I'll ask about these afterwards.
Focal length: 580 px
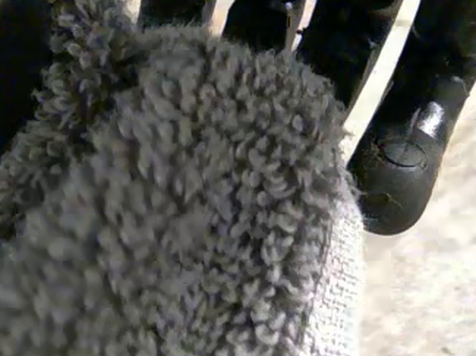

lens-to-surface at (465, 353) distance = 23 in.
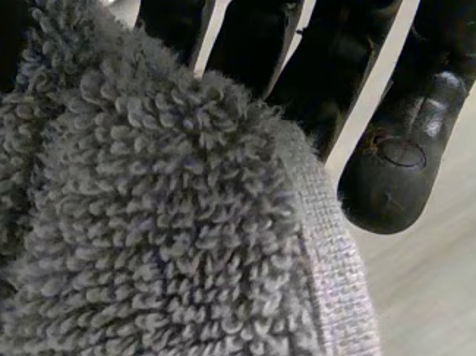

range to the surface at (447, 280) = 24 in.
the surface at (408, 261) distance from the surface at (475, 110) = 7 in.
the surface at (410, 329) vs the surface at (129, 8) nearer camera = The surface at (410, 329).
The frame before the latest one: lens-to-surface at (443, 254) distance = 25 in.
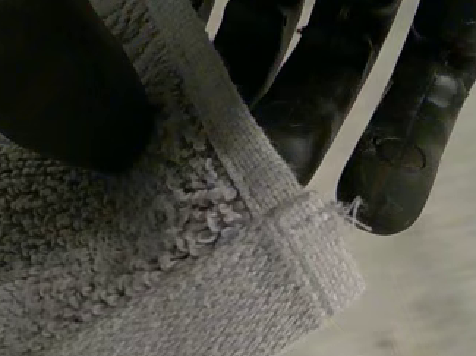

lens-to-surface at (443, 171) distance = 20 in.
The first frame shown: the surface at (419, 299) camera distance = 25 in.
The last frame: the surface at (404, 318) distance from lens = 20 in.
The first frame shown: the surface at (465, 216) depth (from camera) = 26 in.
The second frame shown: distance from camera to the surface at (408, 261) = 24 in.
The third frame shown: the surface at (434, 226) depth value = 20 in.
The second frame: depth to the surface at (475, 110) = 26 in.
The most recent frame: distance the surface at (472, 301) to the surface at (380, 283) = 3 in.
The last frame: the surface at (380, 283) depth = 20 in.
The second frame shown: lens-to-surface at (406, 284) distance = 24 in.
